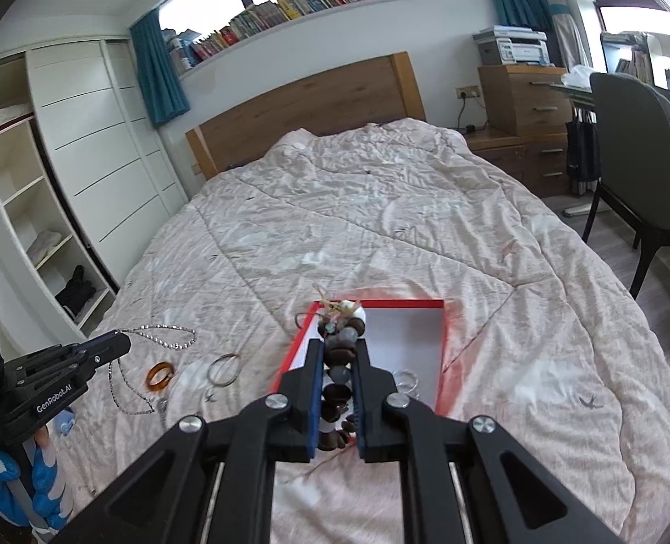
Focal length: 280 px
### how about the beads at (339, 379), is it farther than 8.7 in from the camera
Nope.

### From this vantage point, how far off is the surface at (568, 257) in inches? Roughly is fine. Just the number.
14

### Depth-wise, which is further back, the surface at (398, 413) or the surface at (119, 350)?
surface at (119, 350)

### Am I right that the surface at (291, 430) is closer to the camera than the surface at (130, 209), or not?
Yep.

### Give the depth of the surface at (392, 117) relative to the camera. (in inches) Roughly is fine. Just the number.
60

